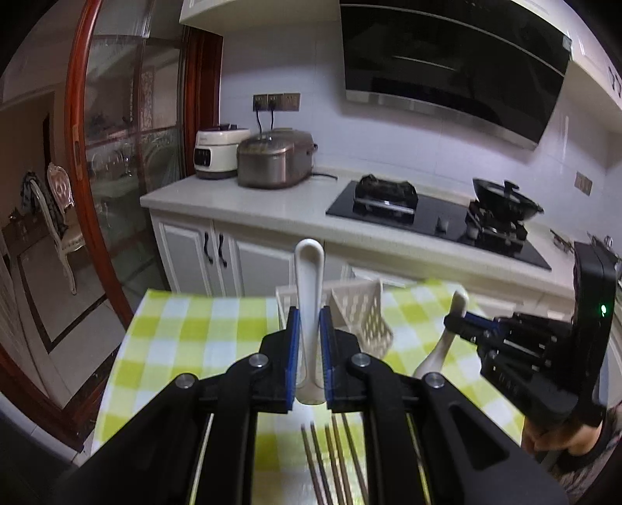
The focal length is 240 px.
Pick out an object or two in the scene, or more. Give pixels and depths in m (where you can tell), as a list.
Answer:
- gas hob (428,214): 0.735 m
- red-framed glass door (97,155)
- kitchen counter (241,206): 0.704 m
- white ceramic spoon (309,272)
- wok (505,200): 0.577 m

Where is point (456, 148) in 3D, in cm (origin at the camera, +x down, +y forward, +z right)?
(-48.4, 86.0, 66.3)

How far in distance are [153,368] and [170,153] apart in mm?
1177

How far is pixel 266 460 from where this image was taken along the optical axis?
223 mm

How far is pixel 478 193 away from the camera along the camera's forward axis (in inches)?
27.57

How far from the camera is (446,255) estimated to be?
533 millimetres

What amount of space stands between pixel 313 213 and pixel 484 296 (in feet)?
1.861

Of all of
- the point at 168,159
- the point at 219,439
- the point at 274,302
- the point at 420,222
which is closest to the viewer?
the point at 219,439

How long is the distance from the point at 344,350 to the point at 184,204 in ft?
2.645

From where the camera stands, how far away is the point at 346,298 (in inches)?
13.02

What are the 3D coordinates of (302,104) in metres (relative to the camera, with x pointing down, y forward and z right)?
(-0.727, 0.987, -0.039)

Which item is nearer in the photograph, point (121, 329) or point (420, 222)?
point (420, 222)

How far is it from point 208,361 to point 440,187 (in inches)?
44.09

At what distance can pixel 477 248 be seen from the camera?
21.95 inches

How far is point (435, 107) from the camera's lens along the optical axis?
2.432 ft

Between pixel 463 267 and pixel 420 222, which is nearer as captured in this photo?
pixel 463 267

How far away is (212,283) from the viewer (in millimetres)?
917

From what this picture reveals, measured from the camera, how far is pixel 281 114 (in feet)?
3.413
